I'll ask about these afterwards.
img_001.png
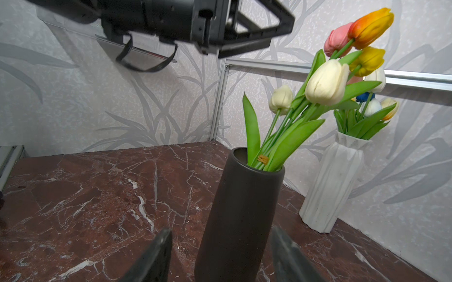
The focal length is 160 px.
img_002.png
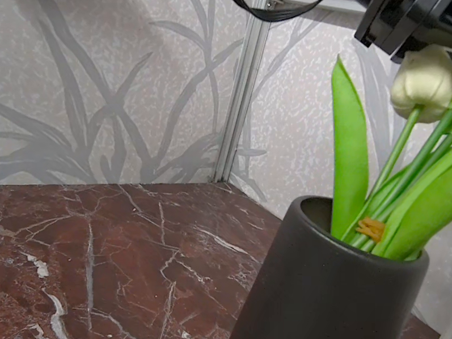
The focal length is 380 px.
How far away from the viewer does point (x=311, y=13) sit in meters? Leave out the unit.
0.786
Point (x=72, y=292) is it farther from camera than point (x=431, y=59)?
yes
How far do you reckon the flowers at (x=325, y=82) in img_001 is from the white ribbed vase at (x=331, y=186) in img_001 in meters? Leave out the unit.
0.317
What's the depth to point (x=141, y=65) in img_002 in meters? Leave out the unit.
0.756
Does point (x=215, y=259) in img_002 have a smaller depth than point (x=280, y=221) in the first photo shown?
no
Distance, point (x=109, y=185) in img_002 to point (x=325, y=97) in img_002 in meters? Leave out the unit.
0.436
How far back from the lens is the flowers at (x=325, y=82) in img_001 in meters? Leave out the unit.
0.171
